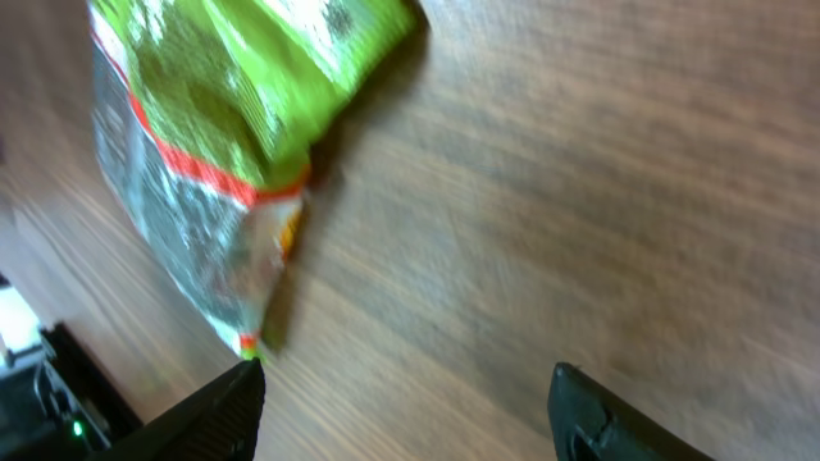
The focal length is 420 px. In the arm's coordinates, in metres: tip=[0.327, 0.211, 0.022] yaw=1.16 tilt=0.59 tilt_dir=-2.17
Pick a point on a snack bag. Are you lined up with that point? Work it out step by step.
Snack bag: at (228, 76)
Where the gripper would land: (472, 316)
Error right in the image ≈ -0.067 m
Error up in the image ≈ 0.067 m
Image right, in the arm's axes = (cos(yaw), sin(yaw)) = (cos(1.16), sin(1.16)) = (0.399, 0.917)
Image up, in the arm's axes = (-sin(yaw), cos(yaw)) = (-0.917, 0.399)
Move = error right × image right + error up × image up = -0.067 × (0.399, 0.917) + 0.067 × (-0.917, 0.399) = (-0.088, -0.035) m
New position = tip + move = (0.327, 0.211) + (-0.088, -0.035) = (0.239, 0.176) m
Distance to move = √((-0.088)² + (-0.035)²) = 0.095 m
Lined up (within 0.02 m)? 0.095 ≥ 0.02, so no
